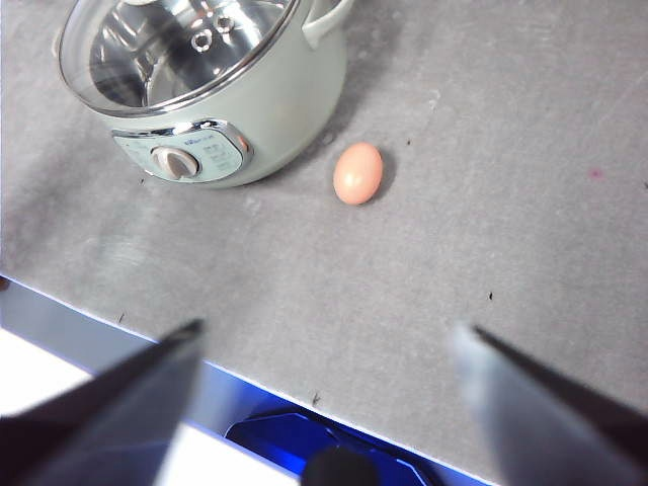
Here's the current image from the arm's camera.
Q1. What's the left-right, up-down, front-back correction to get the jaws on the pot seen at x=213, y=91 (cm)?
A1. 9 cm to the left, 5 cm up, 24 cm forward

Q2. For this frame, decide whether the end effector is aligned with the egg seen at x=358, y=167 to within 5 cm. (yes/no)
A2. Yes

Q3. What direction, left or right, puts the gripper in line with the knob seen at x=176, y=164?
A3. Left

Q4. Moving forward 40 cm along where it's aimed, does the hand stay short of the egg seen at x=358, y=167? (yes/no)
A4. No

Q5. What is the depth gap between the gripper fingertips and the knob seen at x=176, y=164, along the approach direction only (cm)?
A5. 27 cm

